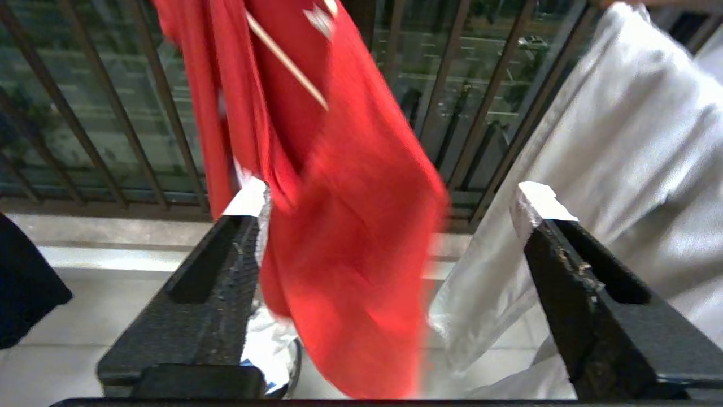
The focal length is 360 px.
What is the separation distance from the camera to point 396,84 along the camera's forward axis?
0.875 m

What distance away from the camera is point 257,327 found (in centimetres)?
95.3

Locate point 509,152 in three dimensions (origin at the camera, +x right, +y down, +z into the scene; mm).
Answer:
(423, -155, 1036)

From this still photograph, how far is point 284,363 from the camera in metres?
0.914

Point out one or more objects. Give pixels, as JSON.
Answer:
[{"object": "hanger", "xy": [288, 61]}, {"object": "pale garment", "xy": [610, 142]}]

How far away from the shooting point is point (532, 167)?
0.560 m

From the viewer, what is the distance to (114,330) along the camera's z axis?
4.046 ft

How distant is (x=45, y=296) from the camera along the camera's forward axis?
75.2cm

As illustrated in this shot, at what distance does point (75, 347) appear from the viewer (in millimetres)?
1210

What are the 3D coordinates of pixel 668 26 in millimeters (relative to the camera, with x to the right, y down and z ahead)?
(647, -381, 754)

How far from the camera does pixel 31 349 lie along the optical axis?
120.3cm
